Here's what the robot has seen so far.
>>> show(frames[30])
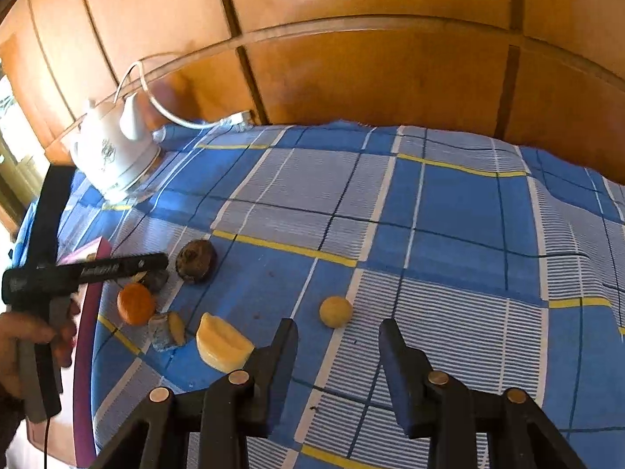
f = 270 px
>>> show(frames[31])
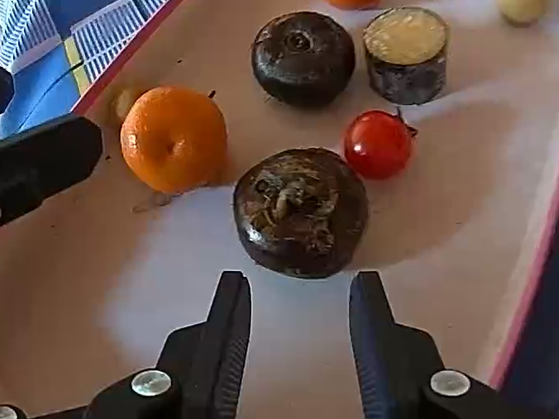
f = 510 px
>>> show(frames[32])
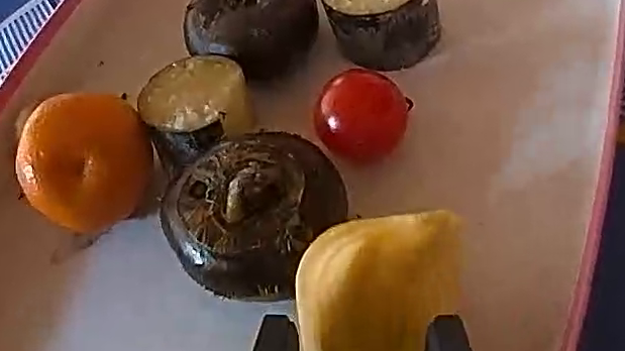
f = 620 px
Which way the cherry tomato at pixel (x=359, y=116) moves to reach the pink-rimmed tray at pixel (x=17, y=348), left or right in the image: left.
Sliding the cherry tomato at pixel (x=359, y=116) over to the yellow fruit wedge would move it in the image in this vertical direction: down.
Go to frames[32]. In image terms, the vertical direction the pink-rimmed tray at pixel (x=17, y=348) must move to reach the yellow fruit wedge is up.
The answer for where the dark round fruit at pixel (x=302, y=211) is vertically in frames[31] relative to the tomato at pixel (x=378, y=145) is down.
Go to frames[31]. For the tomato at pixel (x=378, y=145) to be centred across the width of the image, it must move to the left.
